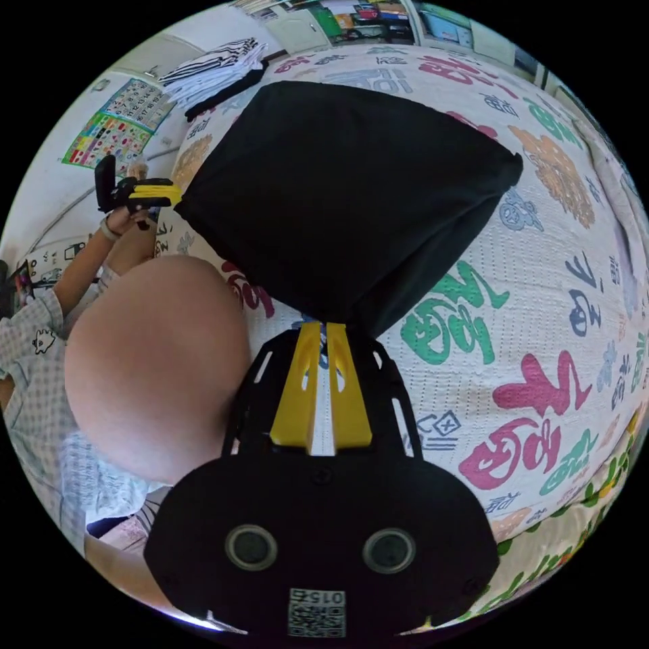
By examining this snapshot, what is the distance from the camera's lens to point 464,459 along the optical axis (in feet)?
0.498

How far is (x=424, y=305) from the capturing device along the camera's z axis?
158 millimetres

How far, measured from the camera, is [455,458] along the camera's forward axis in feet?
0.512

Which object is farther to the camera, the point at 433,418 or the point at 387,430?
the point at 433,418

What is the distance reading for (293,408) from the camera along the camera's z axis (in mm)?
69

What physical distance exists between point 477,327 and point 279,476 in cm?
18.8

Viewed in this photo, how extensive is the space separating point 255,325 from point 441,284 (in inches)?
8.21

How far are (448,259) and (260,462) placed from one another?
0.190m

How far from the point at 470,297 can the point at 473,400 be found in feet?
0.337

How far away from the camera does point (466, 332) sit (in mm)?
146

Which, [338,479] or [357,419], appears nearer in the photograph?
[338,479]

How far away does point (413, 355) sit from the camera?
16.5 cm

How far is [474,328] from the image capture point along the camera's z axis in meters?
0.143

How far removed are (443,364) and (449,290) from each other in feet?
0.224

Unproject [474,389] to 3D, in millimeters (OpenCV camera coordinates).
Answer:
(148, 61, 147)

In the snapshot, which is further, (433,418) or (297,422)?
(433,418)

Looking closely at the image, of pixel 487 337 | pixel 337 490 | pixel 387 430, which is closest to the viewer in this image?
pixel 337 490

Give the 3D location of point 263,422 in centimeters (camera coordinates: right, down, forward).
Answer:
(-2.3, 3.6, 6.4)

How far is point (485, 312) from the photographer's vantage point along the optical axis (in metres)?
0.138

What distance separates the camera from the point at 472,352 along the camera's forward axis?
0.480 ft

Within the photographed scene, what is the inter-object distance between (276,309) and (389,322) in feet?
0.405

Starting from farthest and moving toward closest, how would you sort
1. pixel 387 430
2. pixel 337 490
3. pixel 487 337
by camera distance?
pixel 487 337, pixel 387 430, pixel 337 490

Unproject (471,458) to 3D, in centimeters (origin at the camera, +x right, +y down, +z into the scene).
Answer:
(17.0, 15.2, 14.8)
